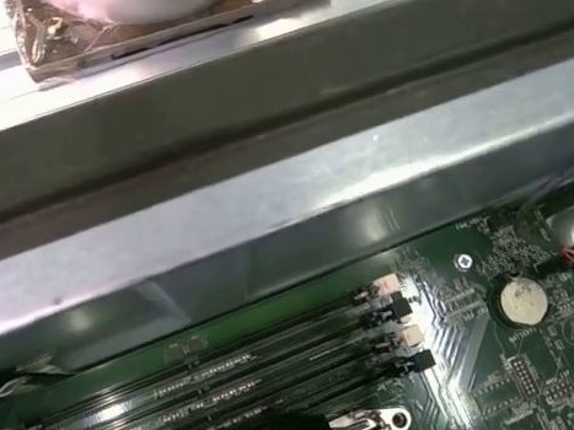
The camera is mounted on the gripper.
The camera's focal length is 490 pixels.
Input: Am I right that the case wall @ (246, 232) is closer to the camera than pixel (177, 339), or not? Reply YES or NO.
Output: YES.
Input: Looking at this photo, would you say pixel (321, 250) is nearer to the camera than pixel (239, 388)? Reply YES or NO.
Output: YES.
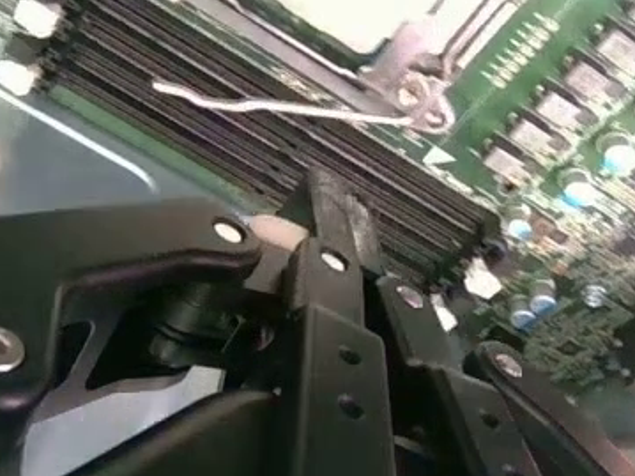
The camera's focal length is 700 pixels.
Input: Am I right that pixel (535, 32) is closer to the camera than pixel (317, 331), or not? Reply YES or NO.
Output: NO.
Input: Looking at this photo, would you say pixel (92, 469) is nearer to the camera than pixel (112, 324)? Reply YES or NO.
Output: YES.
